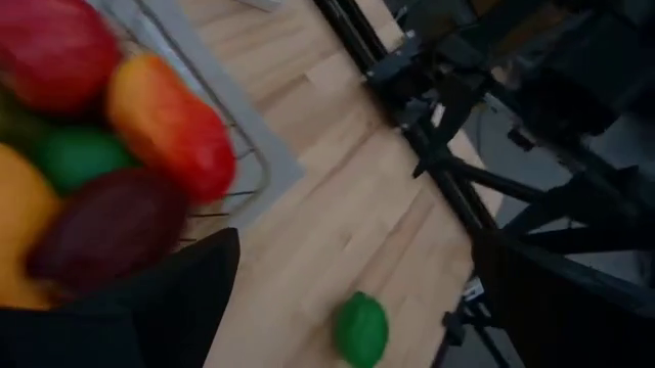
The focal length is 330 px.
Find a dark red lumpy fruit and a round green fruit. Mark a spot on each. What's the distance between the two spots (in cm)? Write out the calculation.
Dark red lumpy fruit: pixel (115, 231), depth ~ 17.6 cm
Round green fruit: pixel (362, 325), depth ~ 39.4 cm
Gap across the image ~ 20.9 cm
Depth gap = 39.4 - 17.6 = 21.8 cm
Distance = sqrt(gap across the image**2 + depth gap**2) = sqrt(20.9**2 + 21.8**2) = 30.2 cm
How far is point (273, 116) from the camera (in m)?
0.454
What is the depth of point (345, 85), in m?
0.554
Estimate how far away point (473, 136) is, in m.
2.573
